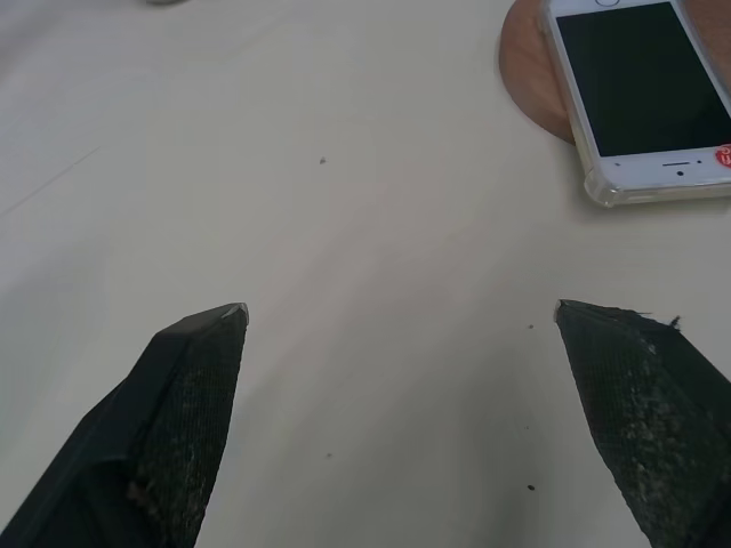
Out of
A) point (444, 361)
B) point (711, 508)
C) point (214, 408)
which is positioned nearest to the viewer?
point (711, 508)

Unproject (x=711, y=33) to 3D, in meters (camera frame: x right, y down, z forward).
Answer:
(0.157, -0.110, 0.202)

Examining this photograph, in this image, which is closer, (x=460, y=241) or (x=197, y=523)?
(x=197, y=523)

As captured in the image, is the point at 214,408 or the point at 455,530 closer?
the point at 214,408

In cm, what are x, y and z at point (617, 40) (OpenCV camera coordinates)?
(11.3, -10.6, 19.9)

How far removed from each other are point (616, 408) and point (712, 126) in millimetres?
151

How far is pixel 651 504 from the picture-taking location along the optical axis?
0.227 feet

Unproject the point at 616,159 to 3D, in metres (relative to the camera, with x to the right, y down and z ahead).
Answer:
(0.095, -0.044, 0.169)

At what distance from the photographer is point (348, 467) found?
0.138 meters

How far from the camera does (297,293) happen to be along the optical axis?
0.604 ft

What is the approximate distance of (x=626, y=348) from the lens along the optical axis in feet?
0.245

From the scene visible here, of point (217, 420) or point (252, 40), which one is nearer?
point (217, 420)

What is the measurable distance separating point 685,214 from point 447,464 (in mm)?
133

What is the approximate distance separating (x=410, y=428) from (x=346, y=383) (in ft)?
0.092

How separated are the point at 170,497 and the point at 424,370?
0.345 ft

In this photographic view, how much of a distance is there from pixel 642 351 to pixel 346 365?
0.108m

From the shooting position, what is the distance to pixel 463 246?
0.592 feet

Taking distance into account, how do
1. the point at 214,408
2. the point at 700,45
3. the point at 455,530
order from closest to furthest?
the point at 214,408, the point at 455,530, the point at 700,45

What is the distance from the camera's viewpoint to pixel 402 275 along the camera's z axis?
18.0 centimetres

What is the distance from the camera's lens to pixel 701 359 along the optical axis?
0.067 m

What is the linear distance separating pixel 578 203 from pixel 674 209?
3.5 centimetres

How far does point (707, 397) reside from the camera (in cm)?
6.1

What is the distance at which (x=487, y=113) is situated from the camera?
214mm
